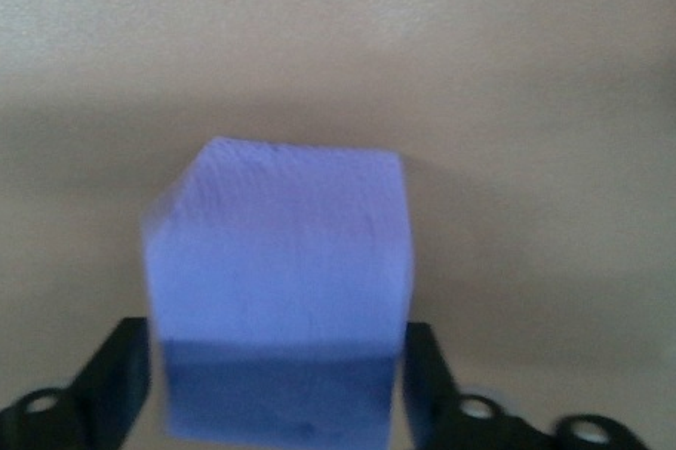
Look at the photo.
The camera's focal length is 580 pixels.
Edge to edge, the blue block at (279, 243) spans 0.061 metres.
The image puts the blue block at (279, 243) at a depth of 0.133 metres.
